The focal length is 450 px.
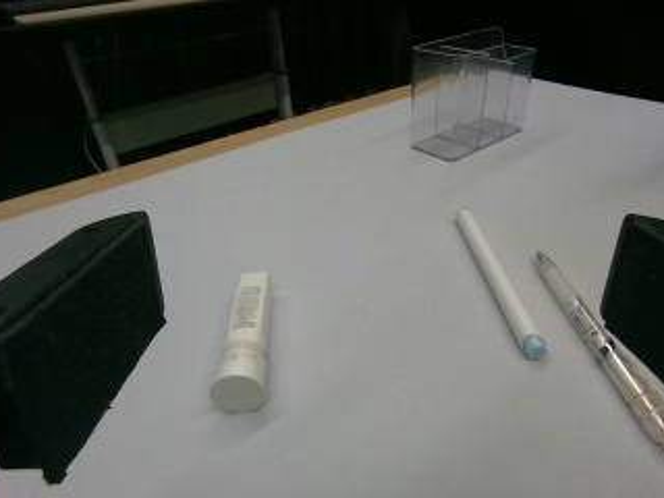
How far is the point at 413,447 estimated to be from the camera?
0.662 ft

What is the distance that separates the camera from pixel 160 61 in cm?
195.6

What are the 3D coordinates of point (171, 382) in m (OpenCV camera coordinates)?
(-0.087, 0.073, 0.246)

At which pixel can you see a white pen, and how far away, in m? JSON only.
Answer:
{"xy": [499, 283], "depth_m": 0.274}

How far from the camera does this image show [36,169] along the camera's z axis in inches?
67.03

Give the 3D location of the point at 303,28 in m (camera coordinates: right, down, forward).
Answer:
(-0.145, -1.158, 2.362)

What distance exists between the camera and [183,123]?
1.846m

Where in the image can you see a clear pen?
(606, 351)

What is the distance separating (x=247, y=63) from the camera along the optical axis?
215.1 centimetres

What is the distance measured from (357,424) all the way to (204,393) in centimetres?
8.3

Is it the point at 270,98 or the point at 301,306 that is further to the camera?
the point at 270,98

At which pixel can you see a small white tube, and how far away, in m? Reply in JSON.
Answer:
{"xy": [243, 343], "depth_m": 0.235}

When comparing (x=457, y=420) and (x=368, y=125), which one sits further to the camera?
(x=368, y=125)

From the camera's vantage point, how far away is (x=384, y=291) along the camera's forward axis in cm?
29.3

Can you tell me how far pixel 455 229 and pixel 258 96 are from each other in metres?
1.790

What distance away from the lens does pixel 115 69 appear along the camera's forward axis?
1865mm

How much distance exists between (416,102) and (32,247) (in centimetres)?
37.2

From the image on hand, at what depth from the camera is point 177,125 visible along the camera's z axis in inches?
72.36

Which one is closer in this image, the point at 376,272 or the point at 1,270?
the point at 376,272

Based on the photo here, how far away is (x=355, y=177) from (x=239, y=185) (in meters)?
0.113

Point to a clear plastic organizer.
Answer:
[472, 90]
